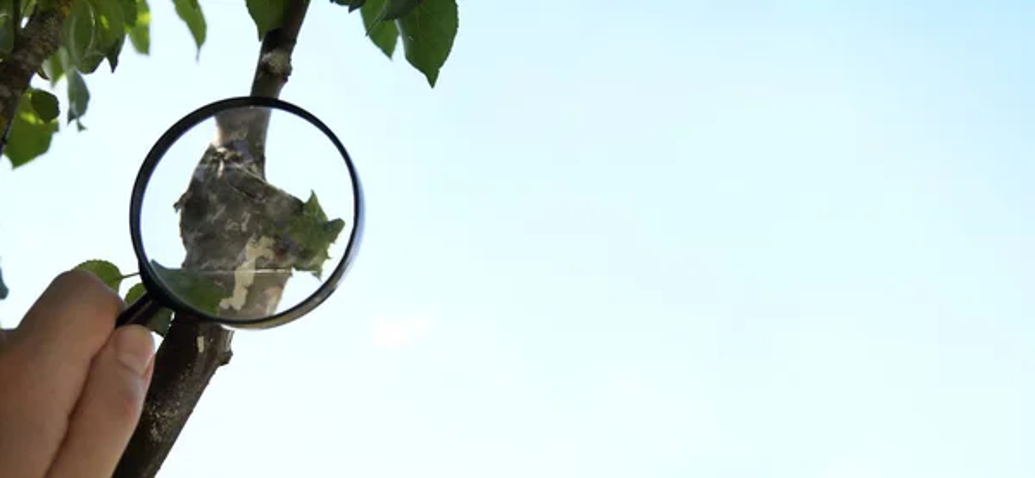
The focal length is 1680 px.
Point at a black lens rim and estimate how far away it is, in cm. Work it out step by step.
Pixel: (150, 169)
Edges: (140, 168), (352, 263)
Apparent size = √((352 − 140)² + (263 − 168)²) = 232 px
Actual size ≈ 8.2 cm
Distance from the camera = focal length × actual size / apparent size = 1680 × 8.2 / 232 = 59.4 cm
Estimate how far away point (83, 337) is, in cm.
49.6
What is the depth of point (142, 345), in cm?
50.3
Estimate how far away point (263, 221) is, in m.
0.61
